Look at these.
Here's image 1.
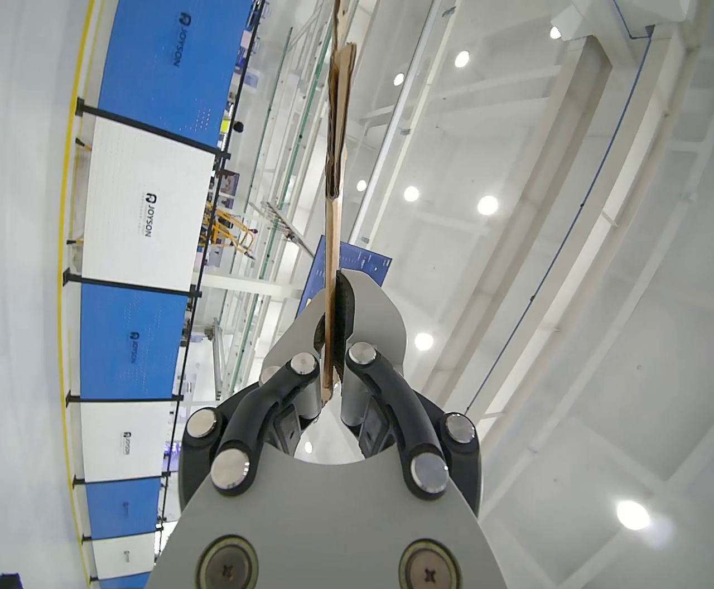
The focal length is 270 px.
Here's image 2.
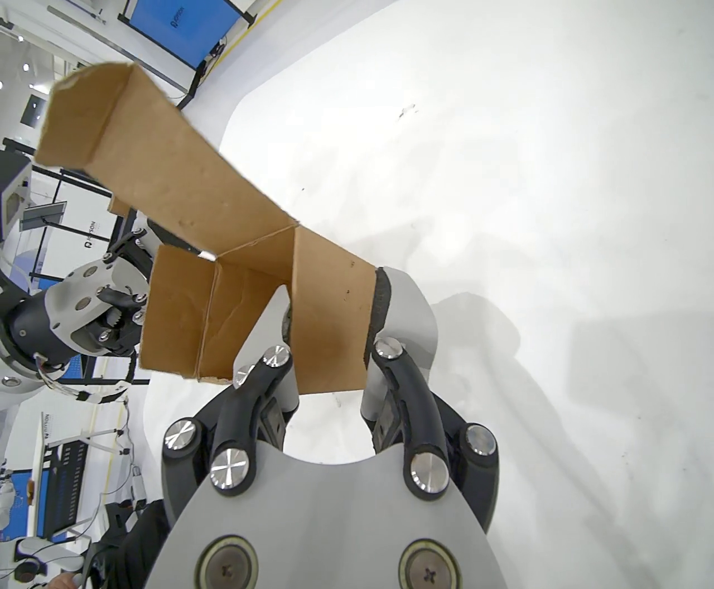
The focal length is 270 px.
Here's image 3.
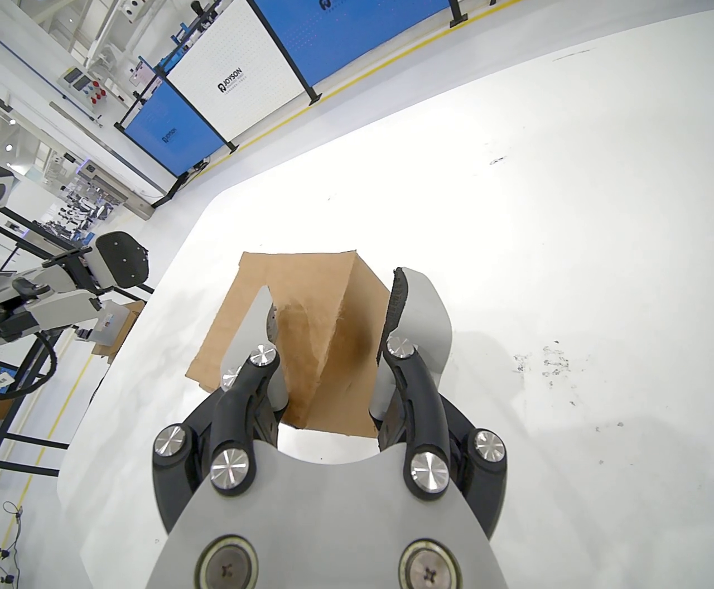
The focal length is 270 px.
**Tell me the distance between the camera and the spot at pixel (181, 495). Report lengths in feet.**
0.2

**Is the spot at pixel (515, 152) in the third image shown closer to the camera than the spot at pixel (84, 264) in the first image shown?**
Yep.

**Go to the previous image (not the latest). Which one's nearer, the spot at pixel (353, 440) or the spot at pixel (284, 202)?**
spot at pixel (353, 440)

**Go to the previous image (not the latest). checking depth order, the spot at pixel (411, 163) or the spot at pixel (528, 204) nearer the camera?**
spot at pixel (528, 204)

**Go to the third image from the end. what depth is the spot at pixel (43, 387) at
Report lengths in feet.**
7.1

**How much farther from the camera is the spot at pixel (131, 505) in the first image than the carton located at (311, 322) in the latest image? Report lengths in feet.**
10.2

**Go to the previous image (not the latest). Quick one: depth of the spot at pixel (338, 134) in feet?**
0.8

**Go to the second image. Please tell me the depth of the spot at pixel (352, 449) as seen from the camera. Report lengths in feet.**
0.6

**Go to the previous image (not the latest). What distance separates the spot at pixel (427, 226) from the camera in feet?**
0.5

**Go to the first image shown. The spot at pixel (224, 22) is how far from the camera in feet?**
6.6

